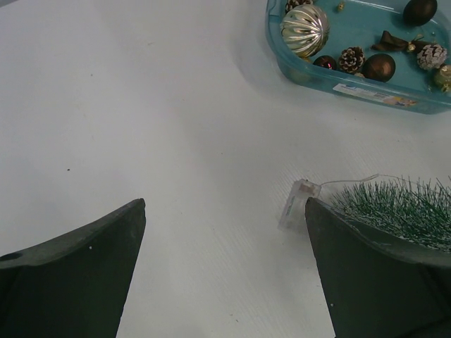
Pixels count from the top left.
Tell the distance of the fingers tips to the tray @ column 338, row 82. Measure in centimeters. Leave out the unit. 31.2
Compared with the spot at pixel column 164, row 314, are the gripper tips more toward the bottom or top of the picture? Top.
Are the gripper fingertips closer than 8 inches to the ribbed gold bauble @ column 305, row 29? No.
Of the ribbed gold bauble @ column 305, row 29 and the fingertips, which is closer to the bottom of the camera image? The fingertips.
